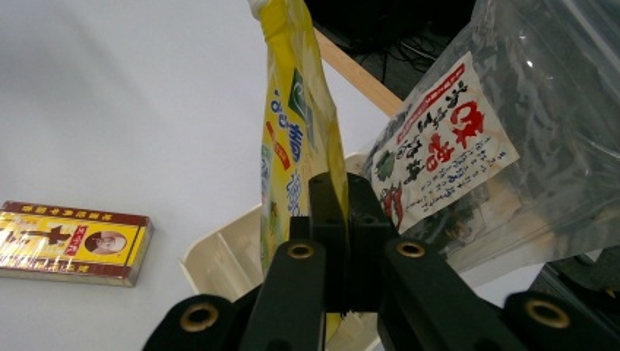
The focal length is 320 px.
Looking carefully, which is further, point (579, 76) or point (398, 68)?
point (398, 68)

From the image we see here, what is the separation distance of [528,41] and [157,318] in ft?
1.075

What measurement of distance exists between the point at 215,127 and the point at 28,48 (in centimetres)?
26.9

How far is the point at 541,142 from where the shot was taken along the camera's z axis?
0.147 meters

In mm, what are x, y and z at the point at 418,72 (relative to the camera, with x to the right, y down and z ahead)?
(631, -595, 1827)

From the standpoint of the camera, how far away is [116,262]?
26.5 cm

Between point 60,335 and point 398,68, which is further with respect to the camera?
point 398,68

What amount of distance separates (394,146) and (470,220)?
110 millimetres

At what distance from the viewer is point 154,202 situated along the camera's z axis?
32.8 centimetres

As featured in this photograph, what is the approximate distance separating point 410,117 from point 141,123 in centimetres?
31.0

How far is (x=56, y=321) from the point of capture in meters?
0.253

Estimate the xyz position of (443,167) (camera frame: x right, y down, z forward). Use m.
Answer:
(0.086, -0.005, 0.203)

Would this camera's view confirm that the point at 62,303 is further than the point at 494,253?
Yes

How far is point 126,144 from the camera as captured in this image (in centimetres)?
36.1

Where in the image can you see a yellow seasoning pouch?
(293, 123)

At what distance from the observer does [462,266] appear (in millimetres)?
178

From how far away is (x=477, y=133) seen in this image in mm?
184

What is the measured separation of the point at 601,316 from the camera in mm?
1069
